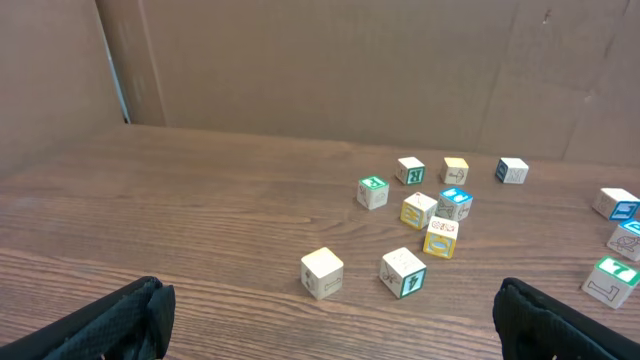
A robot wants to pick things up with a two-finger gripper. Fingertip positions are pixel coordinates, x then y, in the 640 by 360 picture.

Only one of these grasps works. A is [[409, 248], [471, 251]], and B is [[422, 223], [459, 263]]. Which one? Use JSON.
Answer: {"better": "A", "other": "blocked"}

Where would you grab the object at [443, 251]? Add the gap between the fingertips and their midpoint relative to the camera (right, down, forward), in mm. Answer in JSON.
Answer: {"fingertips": [[416, 236], [463, 249]], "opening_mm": 51, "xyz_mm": [131, 69, 360]}

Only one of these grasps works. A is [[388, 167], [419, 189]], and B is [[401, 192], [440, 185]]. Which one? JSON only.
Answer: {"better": "A", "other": "misses"}

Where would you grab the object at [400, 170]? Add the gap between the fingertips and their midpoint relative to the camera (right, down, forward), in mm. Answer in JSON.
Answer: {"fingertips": [[389, 173], [430, 179]], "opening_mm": 60, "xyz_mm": [133, -6, 491]}

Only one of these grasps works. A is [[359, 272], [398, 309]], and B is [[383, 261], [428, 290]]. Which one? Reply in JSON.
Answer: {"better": "B", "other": "misses"}

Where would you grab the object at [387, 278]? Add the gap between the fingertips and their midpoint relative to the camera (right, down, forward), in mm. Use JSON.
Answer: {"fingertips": [[373, 268], [412, 298]], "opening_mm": 47, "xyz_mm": [67, 97, 308]}

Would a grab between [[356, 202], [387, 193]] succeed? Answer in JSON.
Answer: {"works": true}

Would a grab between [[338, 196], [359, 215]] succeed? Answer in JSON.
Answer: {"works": false, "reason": "misses"}

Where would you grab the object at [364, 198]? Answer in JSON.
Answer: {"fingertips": [[357, 204], [390, 195]]}

